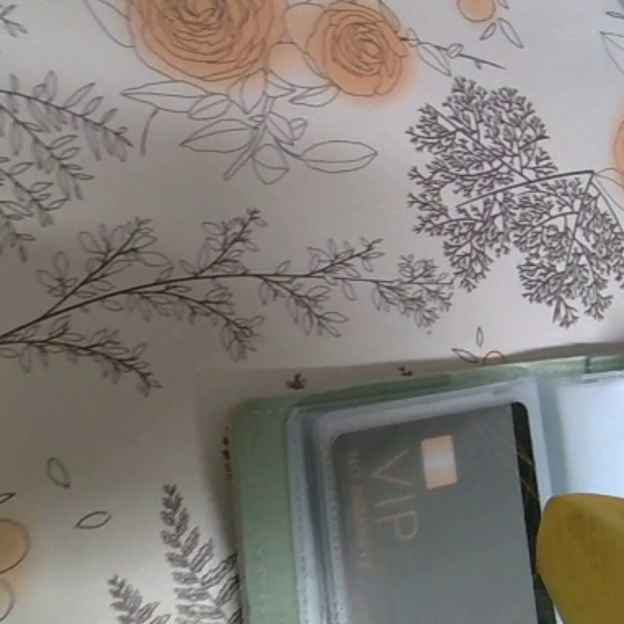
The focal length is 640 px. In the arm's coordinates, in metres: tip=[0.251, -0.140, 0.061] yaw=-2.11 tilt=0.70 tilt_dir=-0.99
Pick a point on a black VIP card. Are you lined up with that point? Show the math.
Black VIP card: pixel (438, 490)
Spot straight below the gripper: (196, 479)
Error right in the picture ~ 0.055 m
Error up in the picture ~ -0.004 m
Picture right, in the arm's axes = (cos(yaw), sin(yaw)) = (cos(-2.11), sin(-2.11)) = (-0.513, -0.858)
Picture up, in the arm's axes = (-sin(yaw), cos(yaw)) = (0.858, -0.513)
Move = error right * picture right + error up * picture up = 0.055 * (-0.513, -0.858) + (-0.004) * (0.858, -0.513) = (-0.032, -0.045) m
New position = tip + move = (0.251, -0.140) + (-0.032, -0.045) = (0.219, -0.185) m
Distance to move = sqrt((-0.032)**2 + (-0.045)**2) = 0.055 m
Lined up (within 0.02 m)? 0.055 >= 0.02, so no
